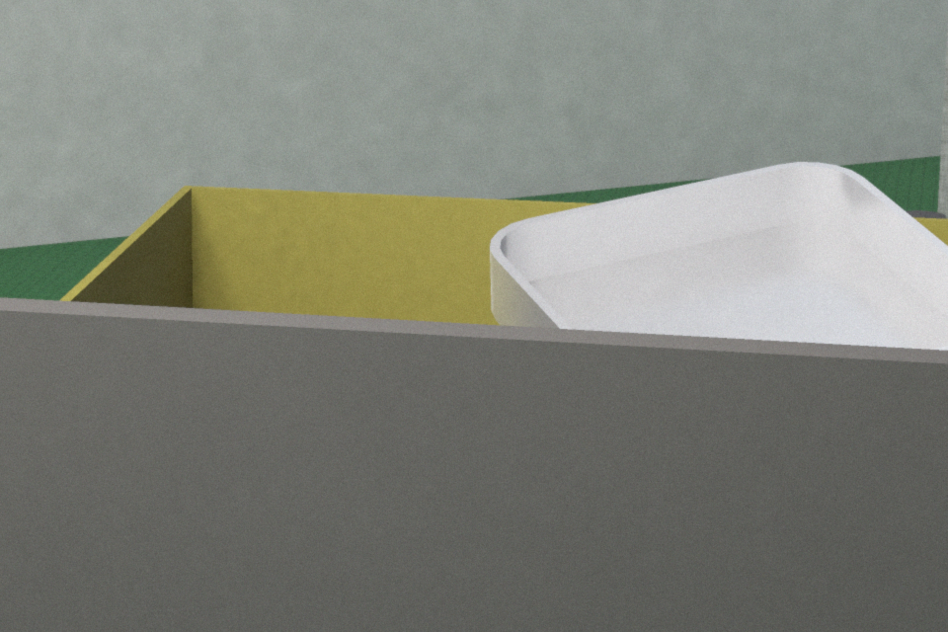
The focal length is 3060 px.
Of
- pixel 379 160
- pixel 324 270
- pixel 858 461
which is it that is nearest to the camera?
pixel 858 461

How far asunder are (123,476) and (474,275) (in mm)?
648

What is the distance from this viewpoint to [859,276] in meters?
1.72

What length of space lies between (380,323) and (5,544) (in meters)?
0.19

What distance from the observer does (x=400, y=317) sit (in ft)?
6.23

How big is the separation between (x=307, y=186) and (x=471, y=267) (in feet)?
11.49

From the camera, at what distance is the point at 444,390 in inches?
48.31

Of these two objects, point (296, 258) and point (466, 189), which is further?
point (466, 189)

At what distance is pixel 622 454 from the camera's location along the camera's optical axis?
48.09 inches

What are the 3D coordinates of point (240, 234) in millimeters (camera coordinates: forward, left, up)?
(1899, 145, 51)

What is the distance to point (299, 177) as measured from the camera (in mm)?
5356

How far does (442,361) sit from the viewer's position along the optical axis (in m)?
1.22

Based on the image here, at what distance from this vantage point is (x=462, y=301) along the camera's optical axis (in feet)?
6.20

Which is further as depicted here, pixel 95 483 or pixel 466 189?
pixel 466 189

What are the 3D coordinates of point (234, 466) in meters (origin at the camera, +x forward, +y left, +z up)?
(1.250, 0.098, -0.062)

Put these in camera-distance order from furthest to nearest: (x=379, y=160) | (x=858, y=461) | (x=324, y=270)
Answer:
(x=379, y=160)
(x=324, y=270)
(x=858, y=461)

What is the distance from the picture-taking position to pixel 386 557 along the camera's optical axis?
4.099ft

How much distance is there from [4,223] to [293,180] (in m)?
0.53

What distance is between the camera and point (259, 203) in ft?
6.21

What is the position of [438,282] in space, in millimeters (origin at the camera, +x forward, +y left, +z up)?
(1889, 22, 20)

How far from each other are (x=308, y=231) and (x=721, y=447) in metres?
0.71

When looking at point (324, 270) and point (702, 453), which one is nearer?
point (702, 453)

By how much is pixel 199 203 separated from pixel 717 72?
12.691ft
